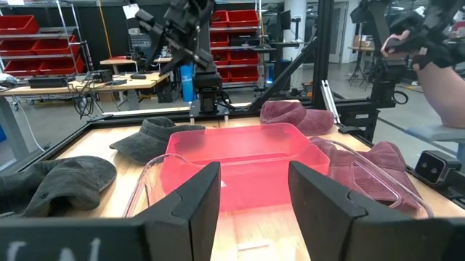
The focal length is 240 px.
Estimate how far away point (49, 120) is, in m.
3.265
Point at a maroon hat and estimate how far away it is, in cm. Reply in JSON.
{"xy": [314, 120], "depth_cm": 62.5}
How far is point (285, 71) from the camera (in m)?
0.738
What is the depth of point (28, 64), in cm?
373.2
